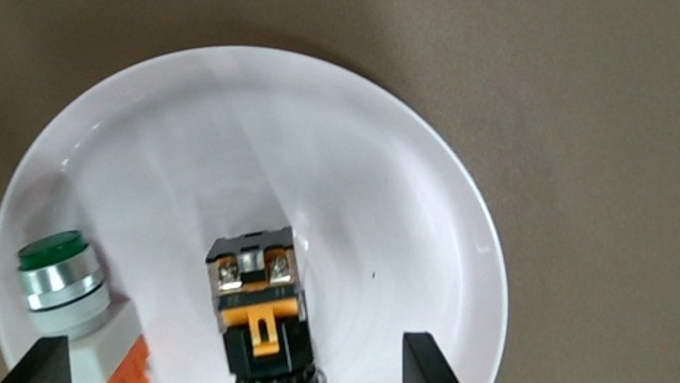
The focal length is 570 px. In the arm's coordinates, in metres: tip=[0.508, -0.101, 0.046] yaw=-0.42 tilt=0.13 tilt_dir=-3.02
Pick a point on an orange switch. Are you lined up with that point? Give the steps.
Orange switch: pixel (261, 334)
Where the gripper would land: (245, 314)
Gap right in the picture ≈ 0.005 m
Gap up in the picture ≈ -0.006 m
Picture right, in the arm's axes = (cos(yaw), sin(yaw)) = (cos(-0.42), sin(-0.42)) = (0.913, -0.408)
Picture up, in the arm's axes = (-sin(yaw), cos(yaw)) = (0.408, 0.913)
Move = gap right × picture right + gap up × picture up = 0.005 × (0.913, -0.408) + (-0.006) × (0.408, 0.913) = (0.002, -0.008) m
Goal = tip + move = (0.508, -0.101) + (0.002, -0.008) = (0.510, -0.109) m
Length of the move = √(0.002² + (-0.008)²) = 0.008 m
Lined up (within 0.02 m)? 0.008 < 0.02, so yes
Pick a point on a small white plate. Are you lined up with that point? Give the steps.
Small white plate: pixel (388, 165)
Where the gripper would land: (245, 314)
Gap right in the picture ≈ 0.048 m
Gap up in the picture ≈ 0.043 m
Picture right, in the arm's axes = (cos(yaw), sin(yaw)) = (cos(-0.42), sin(-0.42)) = (0.913, -0.408)
Picture up, in the arm's axes = (-sin(yaw), cos(yaw)) = (0.408, 0.913)
Move = gap right × picture right + gap up × picture up = 0.048 × (0.913, -0.408) + 0.043 × (0.408, 0.913) = (0.061, 0.020) m
Goal = tip + move = (0.508, -0.101) + (0.061, 0.020) = (0.569, -0.081) m
Length of the move = √(0.061² + 0.020²) = 0.064 m
Lined up (within 0.02 m)? 0.064 ≥ 0.02, so no
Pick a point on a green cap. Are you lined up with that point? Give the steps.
Green cap: pixel (53, 250)
Where the gripper would land: (245, 314)
Gap right in the picture ≈ -0.070 m
Gap up in the picture ≈ 0.016 m
Picture right, in the arm's axes = (cos(yaw), sin(yaw)) = (cos(-0.42), sin(-0.42)) = (0.913, -0.408)
Picture up, in the arm's axes = (-sin(yaw), cos(yaw)) = (0.408, 0.913)
Move = gap right × picture right + gap up × picture up = -0.070 × (0.913, -0.408) + 0.016 × (0.408, 0.913) = (-0.057, 0.043) m
Goal = tip + move = (0.508, -0.101) + (-0.057, 0.043) = (0.451, -0.058) m
Length of the move = √((-0.057)² + 0.043²) = 0.071 m
Lined up (within 0.02 m)? 0.071 ≥ 0.02, so no
